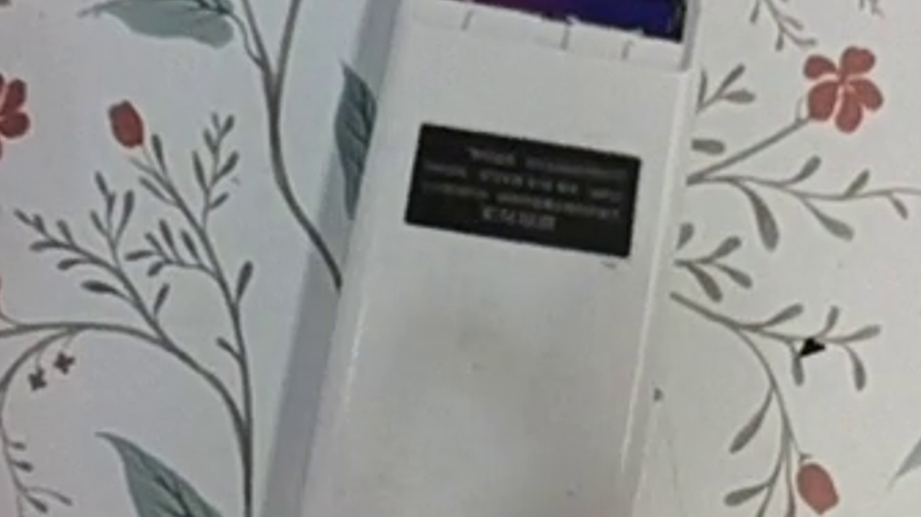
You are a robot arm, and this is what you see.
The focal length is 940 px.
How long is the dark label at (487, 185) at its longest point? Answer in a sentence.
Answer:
Measured end to end, the dark label at (487, 185) is approximately 3.6 centimeters.
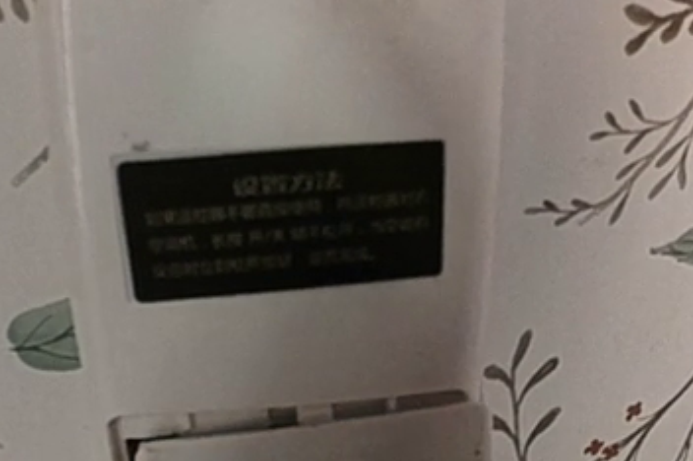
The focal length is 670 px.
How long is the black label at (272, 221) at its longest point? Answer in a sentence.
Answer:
Measured end to end, the black label at (272, 221) is approximately 3.7 centimeters.
